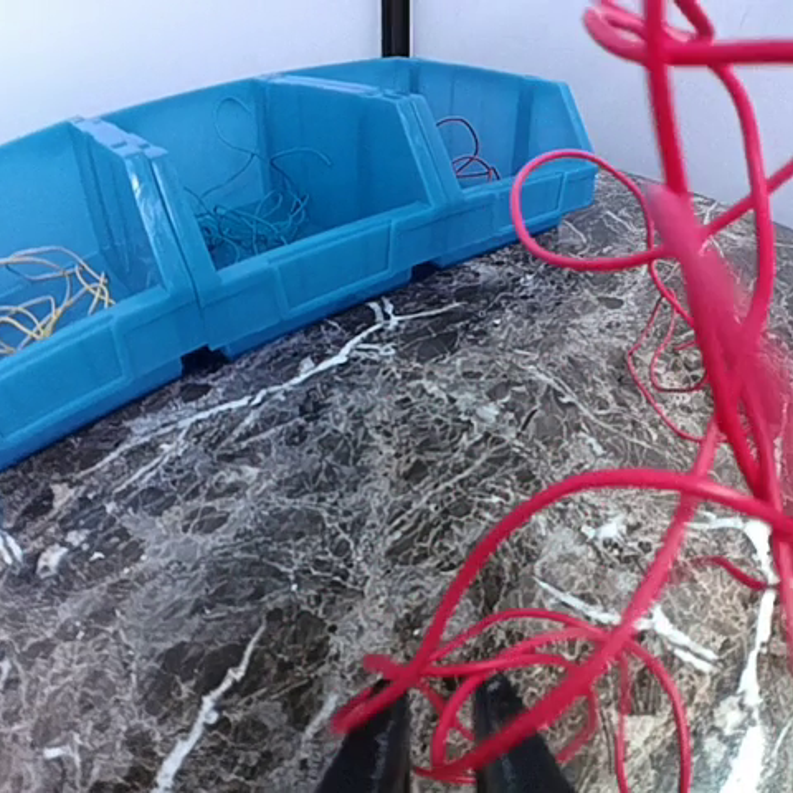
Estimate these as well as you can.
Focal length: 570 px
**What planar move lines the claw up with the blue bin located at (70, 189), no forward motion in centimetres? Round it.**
27 cm left, 9 cm up

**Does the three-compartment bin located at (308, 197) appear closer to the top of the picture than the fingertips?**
yes

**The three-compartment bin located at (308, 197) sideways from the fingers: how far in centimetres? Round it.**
10 cm left

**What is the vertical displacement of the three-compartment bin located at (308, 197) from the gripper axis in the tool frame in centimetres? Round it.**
6 cm up

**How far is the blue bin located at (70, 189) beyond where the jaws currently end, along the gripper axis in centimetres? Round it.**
about 31 cm

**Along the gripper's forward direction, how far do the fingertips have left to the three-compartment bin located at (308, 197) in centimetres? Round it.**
about 37 cm

